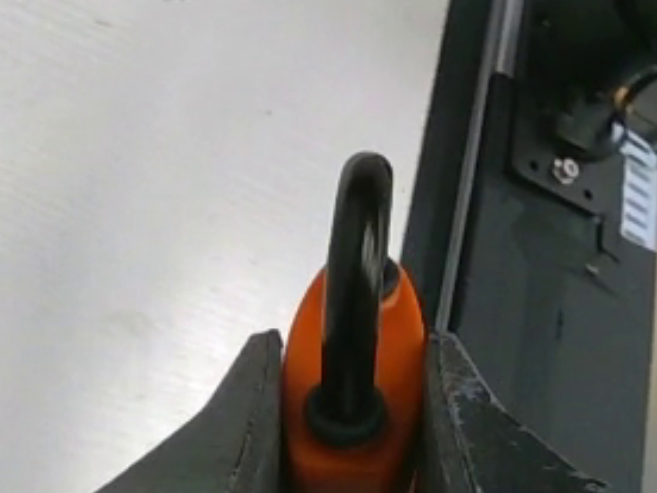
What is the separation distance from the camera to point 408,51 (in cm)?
49.3

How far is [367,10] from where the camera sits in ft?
1.596

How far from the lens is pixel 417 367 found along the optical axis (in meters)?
0.127

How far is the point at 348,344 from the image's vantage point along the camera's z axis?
114 mm

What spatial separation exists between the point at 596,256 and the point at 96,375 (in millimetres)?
285

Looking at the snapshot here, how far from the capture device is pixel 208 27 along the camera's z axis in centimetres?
43.4

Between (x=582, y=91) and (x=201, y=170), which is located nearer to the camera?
(x=201, y=170)

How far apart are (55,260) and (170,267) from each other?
0.047 m

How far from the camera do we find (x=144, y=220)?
393 millimetres

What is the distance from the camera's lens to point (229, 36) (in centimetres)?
43.9

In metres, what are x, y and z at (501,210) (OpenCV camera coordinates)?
(0.091, -0.019, 0.490)

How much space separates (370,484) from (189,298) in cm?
28.6

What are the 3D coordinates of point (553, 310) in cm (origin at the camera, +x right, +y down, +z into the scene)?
(11.9, 3.4, 48.9)

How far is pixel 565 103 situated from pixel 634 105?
2.46 inches

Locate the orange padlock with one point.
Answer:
[353, 458]

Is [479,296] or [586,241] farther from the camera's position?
[586,241]

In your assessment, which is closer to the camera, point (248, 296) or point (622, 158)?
point (248, 296)

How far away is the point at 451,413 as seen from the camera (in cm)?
10.6
